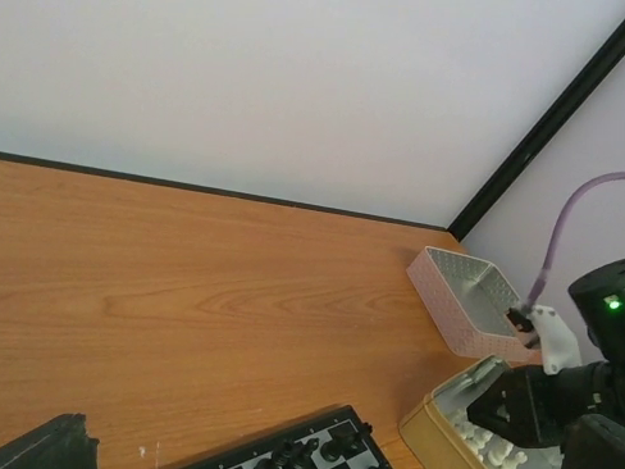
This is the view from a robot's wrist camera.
Does point (54,269) or point (178,445) sit farther from the camera?

point (54,269)

Given point (336,322) and point (233,435), return the one farther from the camera.

point (336,322)

In this picture, how far from the camera is point (30,121)?

roughly 55.3cm

